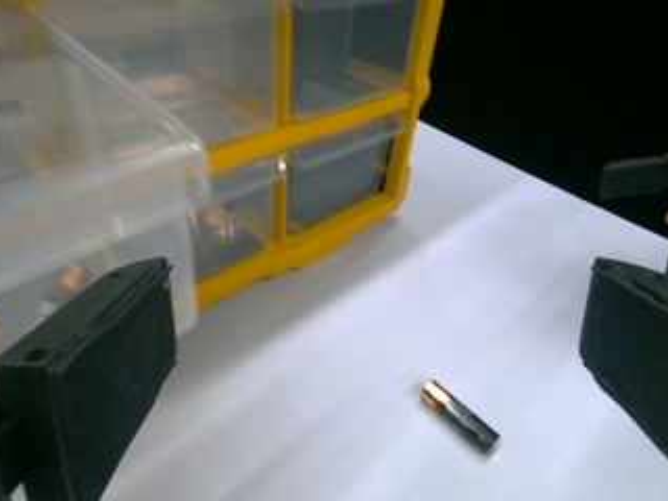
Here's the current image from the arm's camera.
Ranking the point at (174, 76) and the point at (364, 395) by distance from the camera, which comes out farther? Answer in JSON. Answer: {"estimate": "point at (364, 395)"}
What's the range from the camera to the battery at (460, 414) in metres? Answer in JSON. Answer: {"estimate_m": 0.265}
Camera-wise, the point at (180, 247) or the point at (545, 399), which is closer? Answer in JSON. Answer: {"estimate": "point at (180, 247)"}
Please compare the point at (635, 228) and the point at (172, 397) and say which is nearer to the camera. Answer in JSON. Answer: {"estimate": "point at (172, 397)"}
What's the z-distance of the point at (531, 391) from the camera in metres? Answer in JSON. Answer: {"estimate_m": 0.294}
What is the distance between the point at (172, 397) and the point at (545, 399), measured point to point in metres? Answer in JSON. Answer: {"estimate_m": 0.232}
